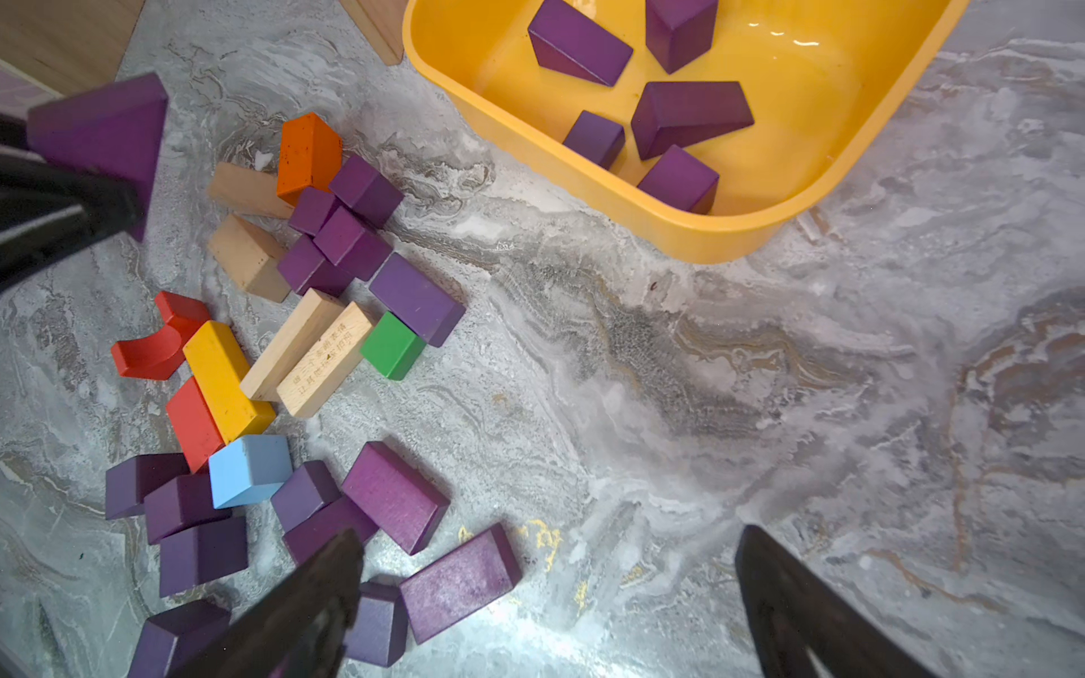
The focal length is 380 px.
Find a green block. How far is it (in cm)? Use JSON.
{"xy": [393, 344], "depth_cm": 23.4}
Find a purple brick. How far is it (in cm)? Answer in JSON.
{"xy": [401, 286], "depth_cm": 24.2}
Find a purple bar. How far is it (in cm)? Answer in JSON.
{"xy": [178, 507], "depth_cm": 23.2}
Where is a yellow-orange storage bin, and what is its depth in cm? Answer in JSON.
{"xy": [827, 62], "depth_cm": 20.9}
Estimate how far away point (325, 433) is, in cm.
25.1
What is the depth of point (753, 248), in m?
0.191
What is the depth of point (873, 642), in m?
0.063
